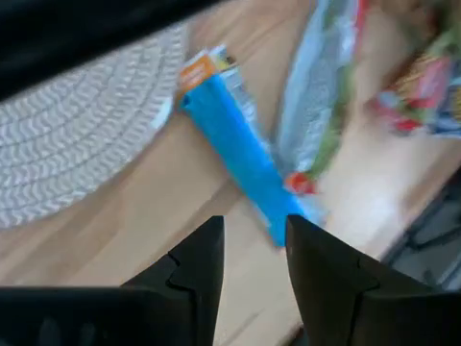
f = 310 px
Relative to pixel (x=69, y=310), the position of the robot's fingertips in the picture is higher.
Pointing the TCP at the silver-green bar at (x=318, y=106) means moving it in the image up.
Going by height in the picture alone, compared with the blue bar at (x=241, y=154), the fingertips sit lower.
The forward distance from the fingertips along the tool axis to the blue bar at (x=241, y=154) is 7.4 centimeters.
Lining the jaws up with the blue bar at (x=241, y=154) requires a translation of 0.3 centimeters left and 0.7 centimeters up.
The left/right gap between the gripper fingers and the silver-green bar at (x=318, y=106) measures 4.2 centimeters right.
